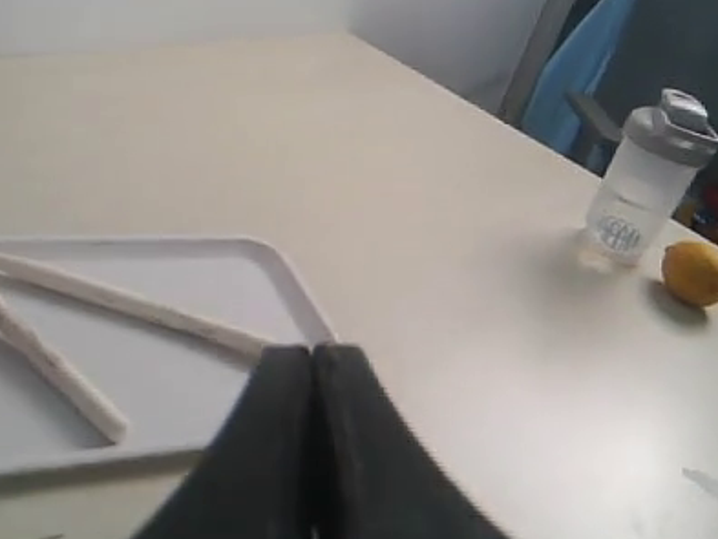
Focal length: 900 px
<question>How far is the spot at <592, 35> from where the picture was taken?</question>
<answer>Around 163.4 cm.</answer>
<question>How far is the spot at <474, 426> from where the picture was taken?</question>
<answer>Around 59.1 cm.</answer>
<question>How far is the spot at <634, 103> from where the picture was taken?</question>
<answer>Around 163.7 cm.</answer>
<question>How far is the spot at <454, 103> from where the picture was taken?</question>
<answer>Around 107.8 cm.</answer>
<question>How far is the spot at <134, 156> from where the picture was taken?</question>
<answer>Around 73.7 cm.</answer>
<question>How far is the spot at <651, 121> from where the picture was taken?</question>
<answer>Around 79.6 cm.</answer>
